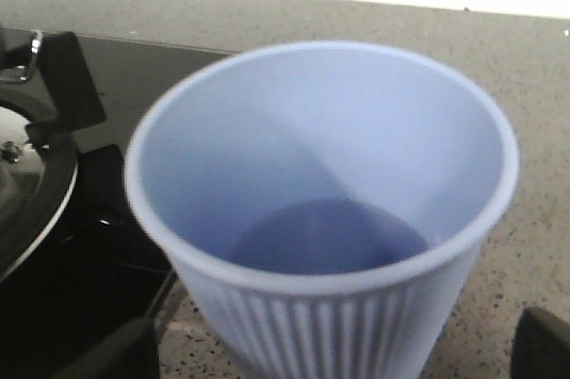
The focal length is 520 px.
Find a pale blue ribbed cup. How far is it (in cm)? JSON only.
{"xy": [275, 129], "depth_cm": 14.6}
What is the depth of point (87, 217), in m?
0.23
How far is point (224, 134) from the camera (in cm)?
13.9
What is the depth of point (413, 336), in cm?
11.2
